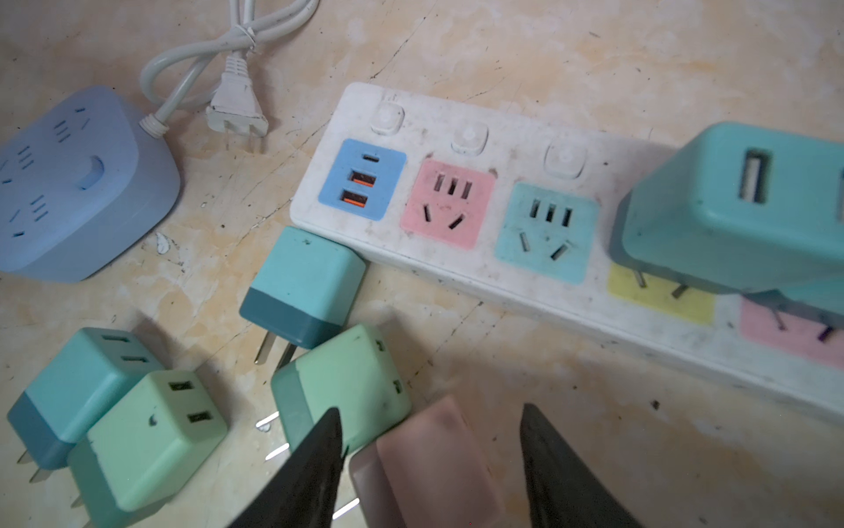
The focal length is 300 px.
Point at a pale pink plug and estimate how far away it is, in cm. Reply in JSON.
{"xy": [428, 470], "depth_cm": 10.4}
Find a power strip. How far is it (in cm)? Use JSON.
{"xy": [428, 132], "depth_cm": 14.0}
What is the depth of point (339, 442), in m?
0.093
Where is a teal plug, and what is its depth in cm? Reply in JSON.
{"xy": [306, 284], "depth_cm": 13.2}
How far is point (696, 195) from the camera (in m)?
0.071
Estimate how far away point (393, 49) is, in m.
0.199
